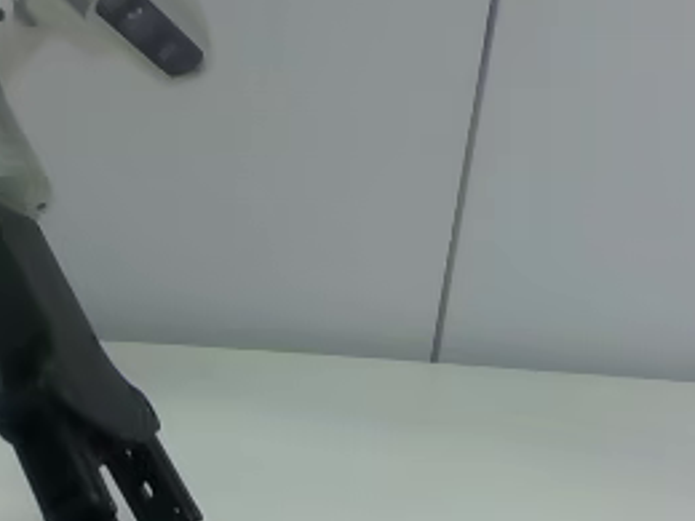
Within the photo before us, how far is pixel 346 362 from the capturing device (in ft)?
3.025

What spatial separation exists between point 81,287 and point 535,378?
26.8 centimetres

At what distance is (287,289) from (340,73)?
126 mm

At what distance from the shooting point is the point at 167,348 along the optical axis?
89.6 centimetres

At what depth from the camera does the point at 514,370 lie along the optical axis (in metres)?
0.950

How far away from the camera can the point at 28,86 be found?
0.847 metres

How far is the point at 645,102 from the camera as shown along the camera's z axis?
0.915 m

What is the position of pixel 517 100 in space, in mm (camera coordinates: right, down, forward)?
(92, -87, 900)

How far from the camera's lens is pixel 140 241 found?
88.8 cm

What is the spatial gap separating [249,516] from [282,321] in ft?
0.843

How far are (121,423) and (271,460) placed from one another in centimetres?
20.9

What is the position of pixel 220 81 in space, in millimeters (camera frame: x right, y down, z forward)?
(-68, -95, 865)

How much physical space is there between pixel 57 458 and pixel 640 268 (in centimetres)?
50.0

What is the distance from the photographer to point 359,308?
3.040 feet

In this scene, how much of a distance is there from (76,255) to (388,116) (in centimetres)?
18.7

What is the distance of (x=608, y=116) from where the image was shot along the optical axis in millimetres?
914

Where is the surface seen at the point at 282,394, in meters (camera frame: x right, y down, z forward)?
(-0.034, 0.070, 0.844)

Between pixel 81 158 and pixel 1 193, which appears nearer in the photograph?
pixel 1 193

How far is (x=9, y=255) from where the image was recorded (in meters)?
0.535
